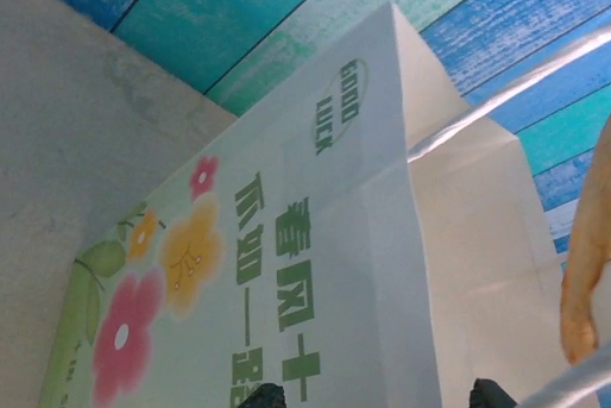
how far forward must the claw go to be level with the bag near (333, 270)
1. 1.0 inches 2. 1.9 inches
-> 2
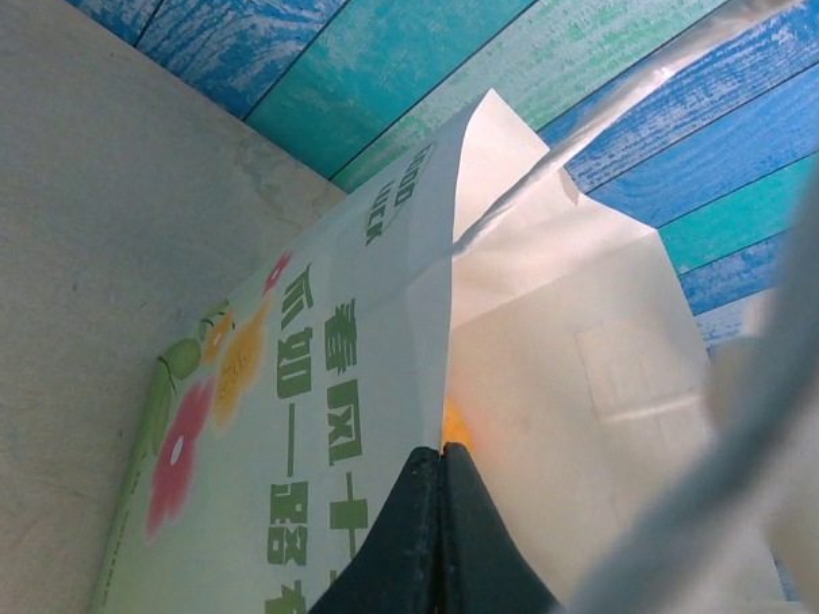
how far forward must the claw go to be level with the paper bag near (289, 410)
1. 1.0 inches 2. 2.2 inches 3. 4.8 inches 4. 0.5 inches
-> 2
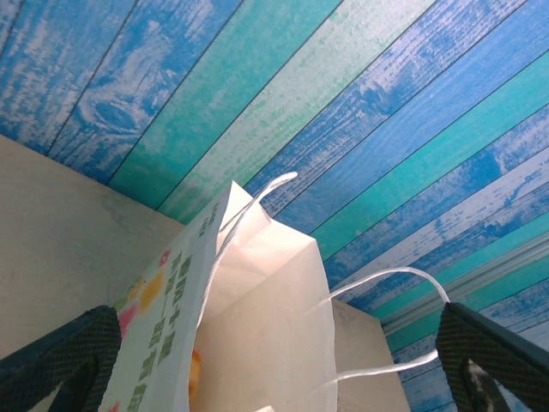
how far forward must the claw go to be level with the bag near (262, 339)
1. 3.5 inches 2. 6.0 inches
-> 2
